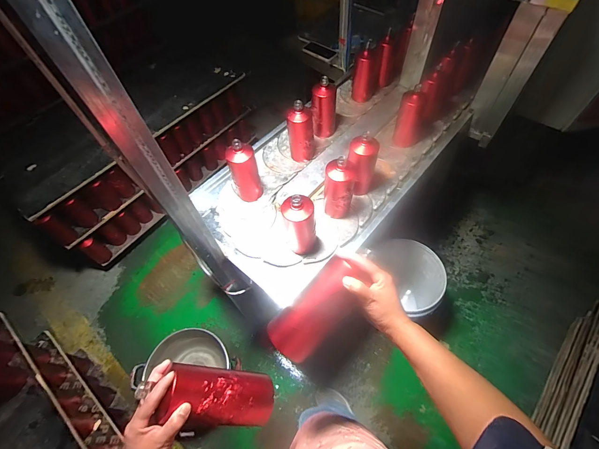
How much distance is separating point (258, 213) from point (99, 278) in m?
1.137

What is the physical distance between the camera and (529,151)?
1536 millimetres

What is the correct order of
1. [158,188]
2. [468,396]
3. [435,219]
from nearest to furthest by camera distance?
[468,396] → [158,188] → [435,219]

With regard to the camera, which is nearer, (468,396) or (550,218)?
(468,396)

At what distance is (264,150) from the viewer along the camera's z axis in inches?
43.65

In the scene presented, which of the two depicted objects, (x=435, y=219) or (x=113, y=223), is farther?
(x=435, y=219)

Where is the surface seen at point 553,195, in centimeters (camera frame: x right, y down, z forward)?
(122.5, -14.0, 149.5)

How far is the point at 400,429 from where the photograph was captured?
45.61 inches

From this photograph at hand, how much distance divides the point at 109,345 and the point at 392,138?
58.35 inches

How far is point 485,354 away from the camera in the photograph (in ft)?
4.296

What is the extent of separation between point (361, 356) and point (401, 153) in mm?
870

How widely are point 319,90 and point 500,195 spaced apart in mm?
1208

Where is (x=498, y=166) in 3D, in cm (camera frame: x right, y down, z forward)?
(104.6, -30.4, 162.9)

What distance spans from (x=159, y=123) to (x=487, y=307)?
1759 mm

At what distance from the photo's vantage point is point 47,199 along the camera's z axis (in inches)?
46.04

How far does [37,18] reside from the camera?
33.4cm

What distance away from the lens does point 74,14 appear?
0.360 m

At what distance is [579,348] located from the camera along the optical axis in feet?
3.666

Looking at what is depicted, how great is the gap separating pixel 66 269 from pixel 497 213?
7.429ft

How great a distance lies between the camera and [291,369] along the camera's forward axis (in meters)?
1.324

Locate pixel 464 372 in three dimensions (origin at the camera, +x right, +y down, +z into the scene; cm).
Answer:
(20.6, 18.4, 38.6)

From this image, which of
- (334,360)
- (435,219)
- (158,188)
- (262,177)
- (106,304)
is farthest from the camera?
(435,219)

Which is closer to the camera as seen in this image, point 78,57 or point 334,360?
point 78,57
